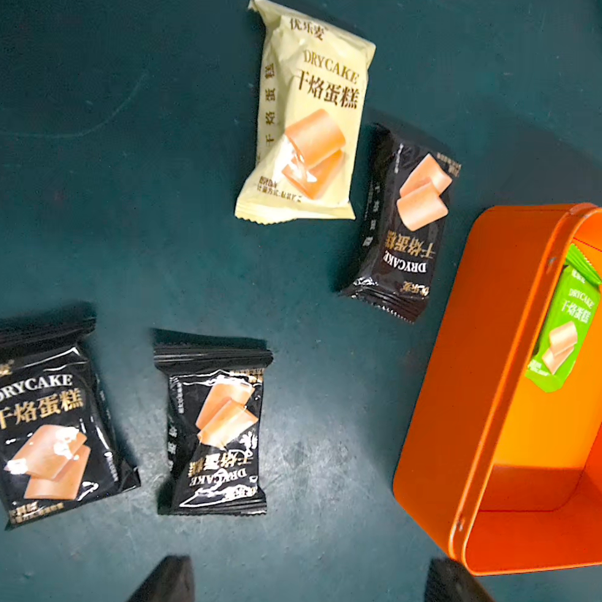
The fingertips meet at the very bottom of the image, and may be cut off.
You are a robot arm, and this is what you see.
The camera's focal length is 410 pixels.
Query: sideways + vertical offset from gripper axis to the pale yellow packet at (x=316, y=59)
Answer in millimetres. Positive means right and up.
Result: (1, 111)
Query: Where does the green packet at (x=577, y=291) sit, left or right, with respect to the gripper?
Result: right
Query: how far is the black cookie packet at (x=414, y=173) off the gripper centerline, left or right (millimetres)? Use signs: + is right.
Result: 47
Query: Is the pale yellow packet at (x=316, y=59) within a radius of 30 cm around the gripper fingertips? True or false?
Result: true
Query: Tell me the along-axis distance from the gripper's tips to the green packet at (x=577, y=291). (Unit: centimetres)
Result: 17.8
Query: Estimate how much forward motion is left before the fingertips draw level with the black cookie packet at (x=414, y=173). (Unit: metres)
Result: 0.145
